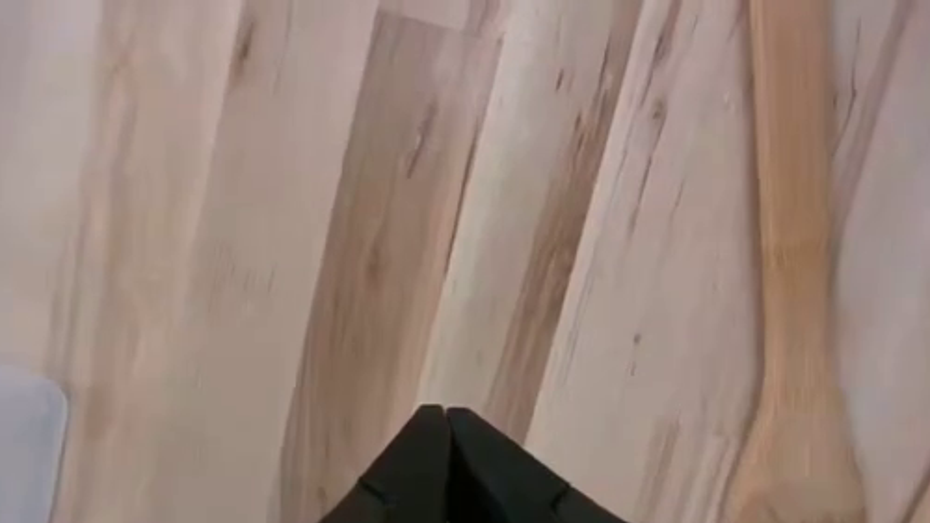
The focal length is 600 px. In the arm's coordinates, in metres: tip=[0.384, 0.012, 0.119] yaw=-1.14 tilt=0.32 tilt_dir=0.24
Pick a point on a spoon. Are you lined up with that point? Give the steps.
Spoon: at (795, 373)
Going straight down, the gripper lands at: (399, 384)
Offset right in the image ≈ 0.152 m
Offset up in the image ≈ 0.002 m
Image right, in the arm's axes = (cos(yaw), sin(yaw)) = (cos(-1.14), sin(-1.14)) = (0.418, -0.909)
Image up, in the arm's axes = (-sin(yaw), cos(yaw)) = (0.909, 0.418)
Move = offset right * image right + offset up * image up = 0.152 * (0.418, -0.909) + 0.002 * (0.909, 0.418) = (0.065, -0.137) m
New position = tip + move = (0.384, 0.012) + (0.065, -0.137) = (0.449, -0.125) m
Distance to move = sqrt(0.065^2 + (-0.137)^2) = 0.152 m
Lined up (within 0.02 m)? 0.152 >= 0.02, so no
